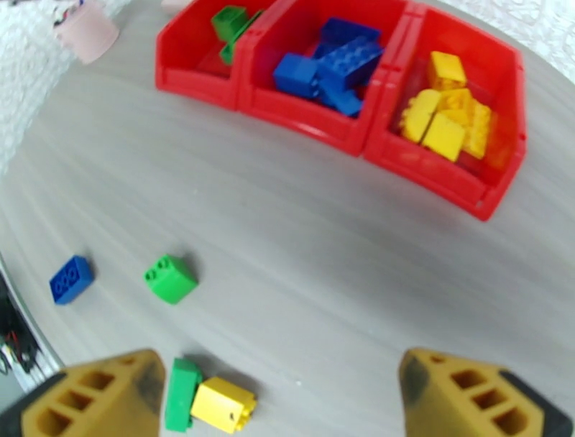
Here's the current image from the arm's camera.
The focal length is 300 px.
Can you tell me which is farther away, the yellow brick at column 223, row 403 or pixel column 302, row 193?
Pixel column 302, row 193.
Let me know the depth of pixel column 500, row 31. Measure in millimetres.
Approx. 284 millimetres.
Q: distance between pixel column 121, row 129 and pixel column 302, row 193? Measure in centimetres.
Approx. 24.9 centimetres.
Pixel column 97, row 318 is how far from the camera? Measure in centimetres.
Approx. 26.4 centimetres.
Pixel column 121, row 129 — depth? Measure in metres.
Approx. 0.326 metres.
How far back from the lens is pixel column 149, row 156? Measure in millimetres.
Approx. 304 millimetres.
